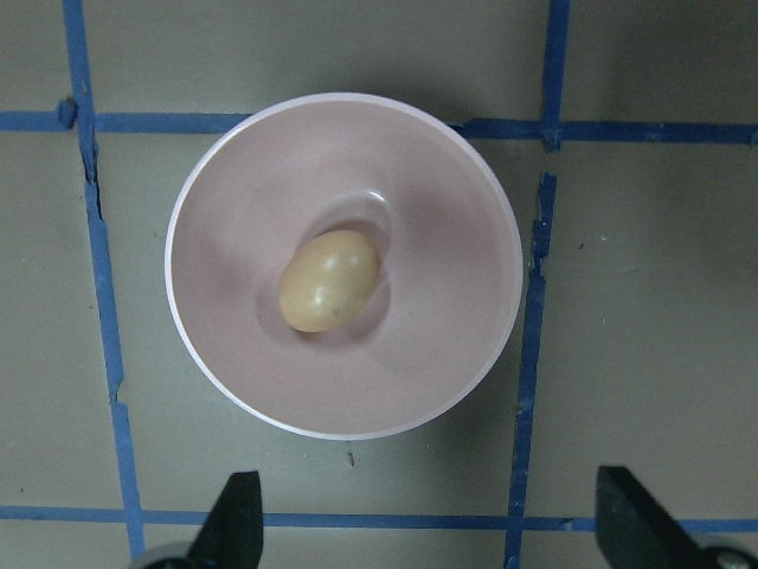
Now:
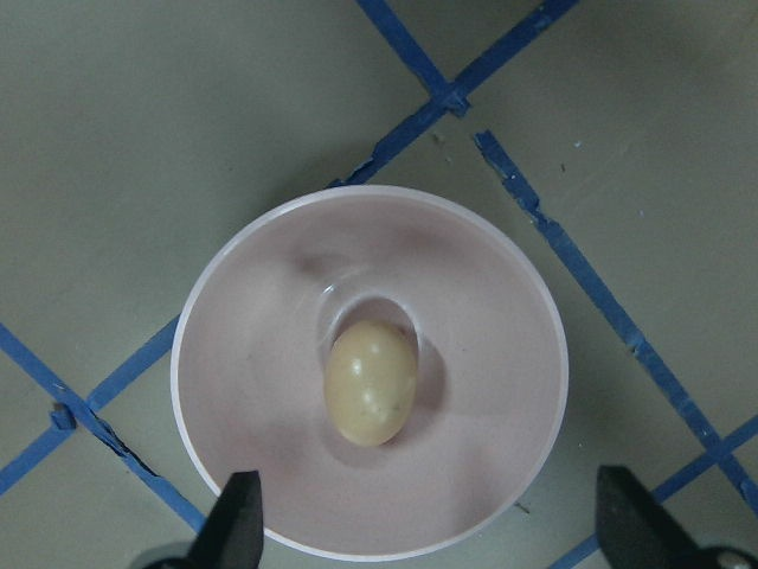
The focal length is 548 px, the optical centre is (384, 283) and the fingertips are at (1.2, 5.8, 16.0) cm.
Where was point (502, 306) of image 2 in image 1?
[468, 304]
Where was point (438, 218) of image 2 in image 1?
[481, 207]
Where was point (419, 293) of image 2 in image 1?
[414, 249]
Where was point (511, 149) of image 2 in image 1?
[558, 203]
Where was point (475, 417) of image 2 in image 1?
[380, 366]
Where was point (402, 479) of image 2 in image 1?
[294, 367]
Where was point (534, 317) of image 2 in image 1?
[488, 328]
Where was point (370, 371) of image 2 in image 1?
[338, 272]
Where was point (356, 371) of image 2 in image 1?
[328, 265]
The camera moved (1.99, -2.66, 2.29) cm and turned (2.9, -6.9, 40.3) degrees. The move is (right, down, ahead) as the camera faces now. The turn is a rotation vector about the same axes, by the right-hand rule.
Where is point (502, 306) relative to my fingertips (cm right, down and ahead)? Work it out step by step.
Match in image 1: (468, 304)
Lens distortion: small
Corrected for the turn = (468, 304) rotated by (-2.9, 6.9, -40.3) degrees = (535, 247)
Parallax in y = 247 - 306 = -59 px
Pixels from centre = 247 - 283 = -36 px
Depth = (focal length * move down - pixels from centre * move ahead) / parallax = (548 * (-2.66) - (-36) * 2.29) / (-59) = (-1457.68 - (-82.44)) / (-59) = -1375.24 / (-59) = 23.3 cm
Right of the camera = (x - centre x) * depth / focal length = (502 - 384) * 23.3 / 548 = 5.0 cm
Down from the camera = (y - centre y) * depth / focal length = (306 - 283) * 23.3 / 548 = 1.0 cm
From the fingertips = (right, down, depth) - fingertips = (5.0, 1.0, 23.3) - (1.2, 5.8, 16.0) = (3.8, -4.8, 7.3) cm
Between the fingers? no
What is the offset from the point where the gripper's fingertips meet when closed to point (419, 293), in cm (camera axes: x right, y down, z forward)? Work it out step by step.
Match in image 1: (414, 249)
Lens distortion: small
Corrected for the turn = (414, 249) rotated by (-2.9, 6.9, -40.3) degrees = (455, 241)
Parallax in y = 241 - 293 = -52 px
Pixels from centre = 241 - 283 = -42 px
Depth = (focal length * move down - pixels from centre * move ahead) / parallax = (548 * (-2.66) - (-42) * 2.29) / (-52) = (-1457.68 - (-96.18)) / (-52) = -1361.5 / (-52) = 26.2 cm
Right of the camera = (x - centre x) * depth / focal length = (419 - 384) * 26.2 / 548 = 1.7 cm
Down from the camera = (y - centre y) * depth / focal length = (293 - 283) * 26.2 / 548 = 0.5 cm
From the fingertips = (right, down, depth) - fingertips = (1.7, 0.5, 26.2) - (1.2, 5.8, 16.0) = (0.5, -5.3, 10.2) cm
Between the fingers? no
